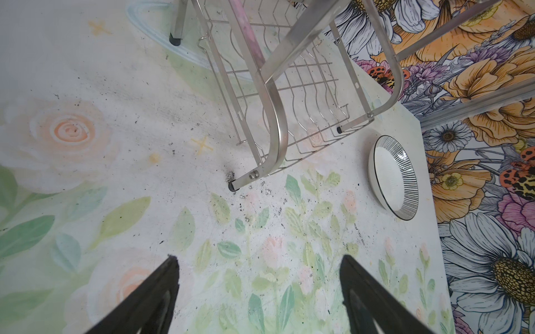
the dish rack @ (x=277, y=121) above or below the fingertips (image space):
above
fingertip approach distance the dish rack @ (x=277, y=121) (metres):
0.088
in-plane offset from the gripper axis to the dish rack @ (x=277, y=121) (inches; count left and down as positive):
-0.5, -1.8
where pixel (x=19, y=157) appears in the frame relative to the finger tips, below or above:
above
